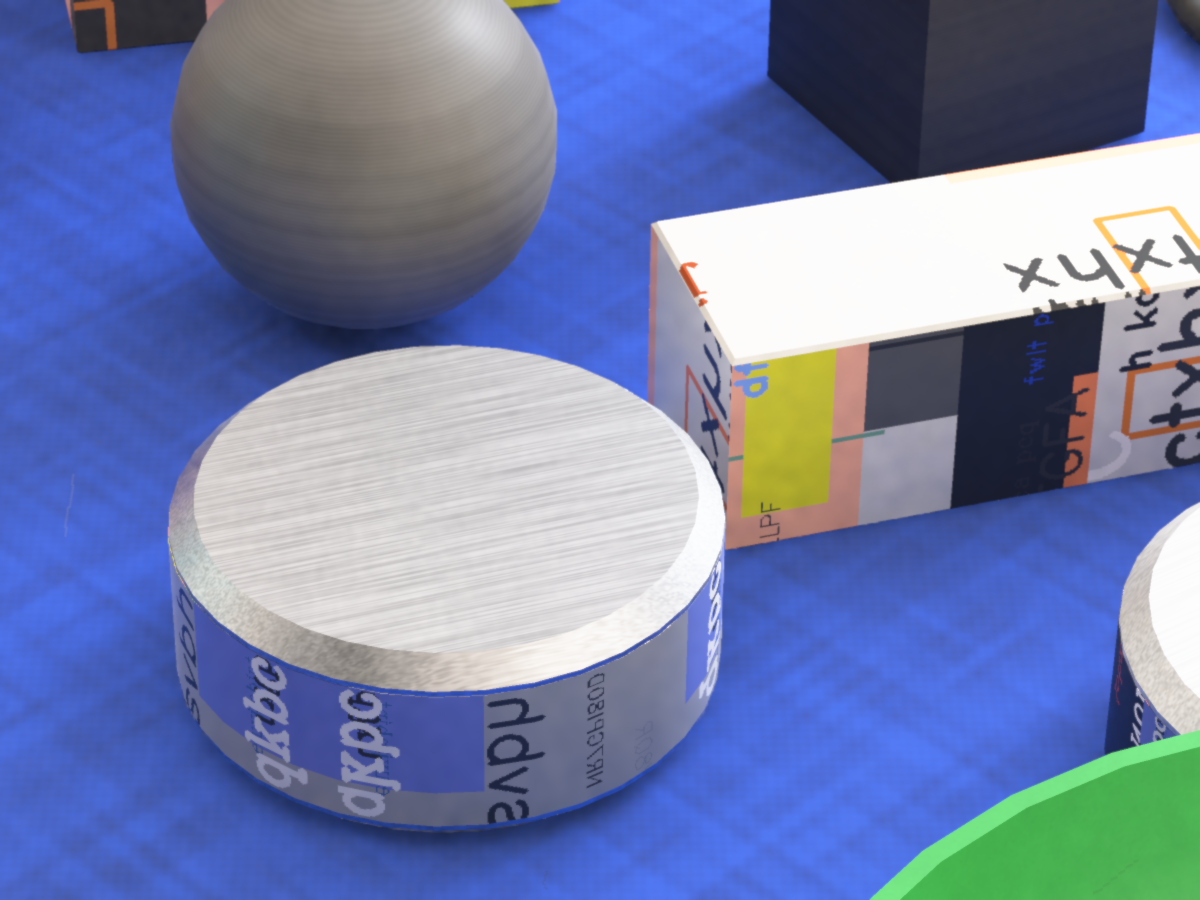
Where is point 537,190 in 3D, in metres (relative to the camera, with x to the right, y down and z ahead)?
(-0.011, -0.044, 0.699)

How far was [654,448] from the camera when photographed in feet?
2.085

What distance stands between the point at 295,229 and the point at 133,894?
0.426 ft

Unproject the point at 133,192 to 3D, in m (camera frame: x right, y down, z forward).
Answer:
(-0.086, -0.047, 0.755)

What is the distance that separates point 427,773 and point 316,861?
0.023 meters

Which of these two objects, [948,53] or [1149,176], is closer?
[1149,176]

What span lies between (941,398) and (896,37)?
101mm

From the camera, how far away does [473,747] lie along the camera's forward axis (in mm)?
601

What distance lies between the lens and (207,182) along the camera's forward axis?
0.689 m

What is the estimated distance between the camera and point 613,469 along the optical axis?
0.631 metres

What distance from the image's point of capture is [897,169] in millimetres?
755

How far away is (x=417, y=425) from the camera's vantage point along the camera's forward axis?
640 mm

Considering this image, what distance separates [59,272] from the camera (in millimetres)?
734

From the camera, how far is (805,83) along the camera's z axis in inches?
30.57

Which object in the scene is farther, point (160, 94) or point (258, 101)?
point (160, 94)

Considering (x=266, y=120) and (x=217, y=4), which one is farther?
(x=217, y=4)

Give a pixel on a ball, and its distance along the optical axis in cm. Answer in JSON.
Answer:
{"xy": [364, 152], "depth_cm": 67.6}
